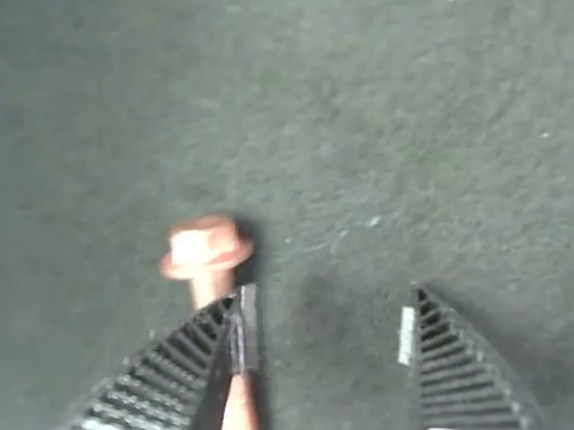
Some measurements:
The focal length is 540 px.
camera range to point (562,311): 5 inches
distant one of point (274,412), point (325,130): point (274,412)
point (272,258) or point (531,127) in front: point (531,127)
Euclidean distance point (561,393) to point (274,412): 3 inches
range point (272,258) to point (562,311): 3 inches
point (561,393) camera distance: 5 inches
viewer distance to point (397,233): 5 inches
